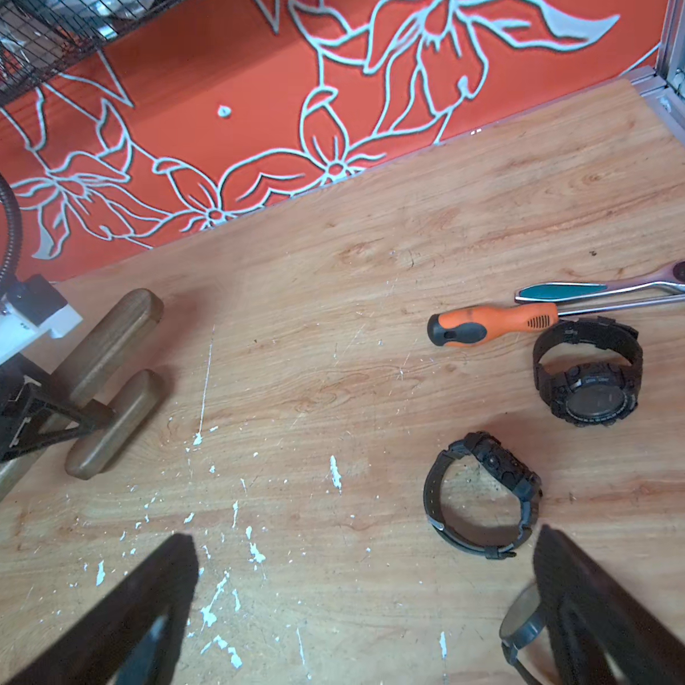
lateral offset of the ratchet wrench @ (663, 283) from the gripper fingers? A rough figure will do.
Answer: Right by 24 cm.
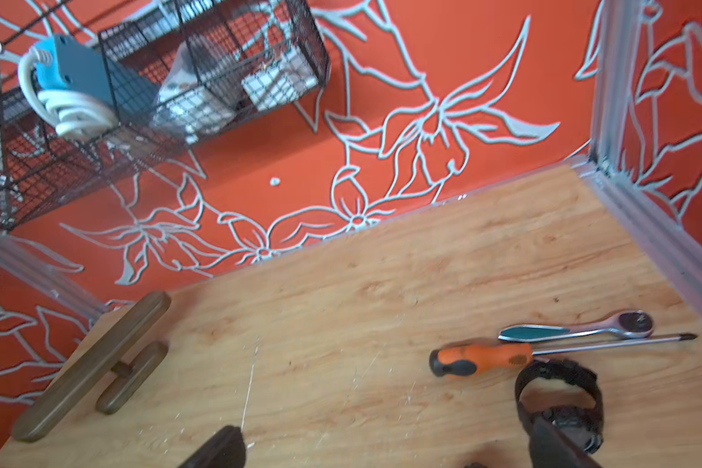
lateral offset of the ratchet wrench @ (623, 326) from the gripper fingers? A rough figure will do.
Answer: Right by 24 cm.
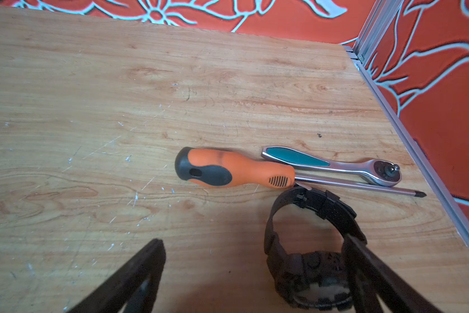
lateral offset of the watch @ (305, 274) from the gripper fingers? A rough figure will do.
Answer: Right by 3 cm.
